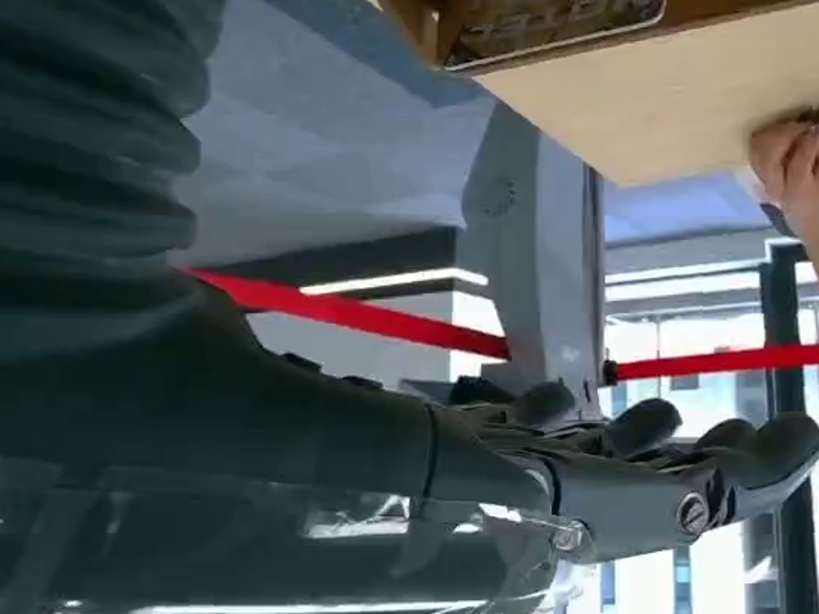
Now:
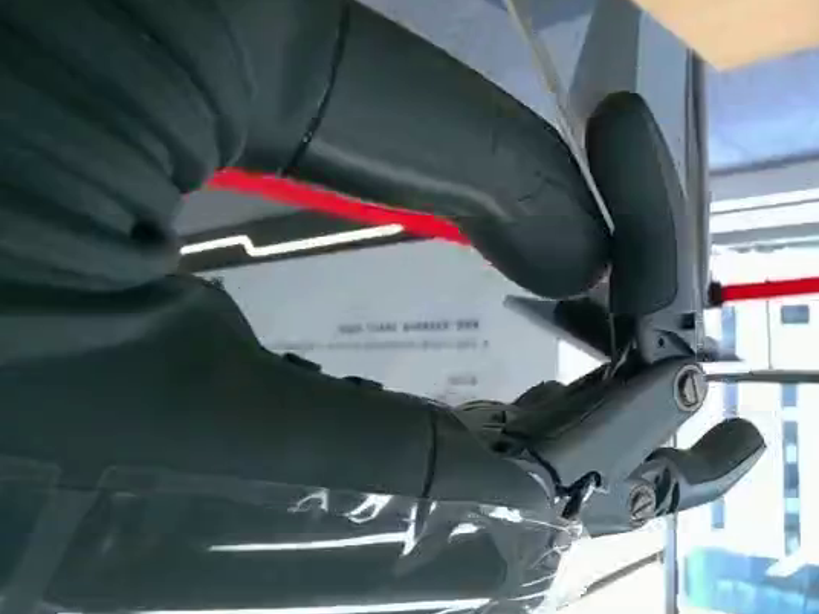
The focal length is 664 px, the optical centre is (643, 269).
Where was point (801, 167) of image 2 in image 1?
[691, 241]
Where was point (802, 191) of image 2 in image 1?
[693, 265]
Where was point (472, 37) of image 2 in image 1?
[369, 111]
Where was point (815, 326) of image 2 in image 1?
[705, 394]
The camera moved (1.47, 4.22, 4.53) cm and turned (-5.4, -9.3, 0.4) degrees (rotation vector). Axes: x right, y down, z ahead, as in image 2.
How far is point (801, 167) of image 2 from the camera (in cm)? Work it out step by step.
Same point in image 1: (691, 241)
Lens distortion: small
Corrected for the turn = (691, 241) rotated by (5.4, 9.3, -0.4) degrees = (802, 175)
Shift in y = 175 - 167 = 8 px, too small to triangulate
Estimated depth ~ 351.8 cm
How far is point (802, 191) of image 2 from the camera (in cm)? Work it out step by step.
Same point in image 1: (693, 265)
Lens distortion: small
Corrected for the turn = (693, 265) rotated by (5.4, 9.3, -0.4) degrees = (804, 200)
Shift in y = 200 - 191 = 9 px, too small to triangulate
Estimated depth ~ 348.4 cm
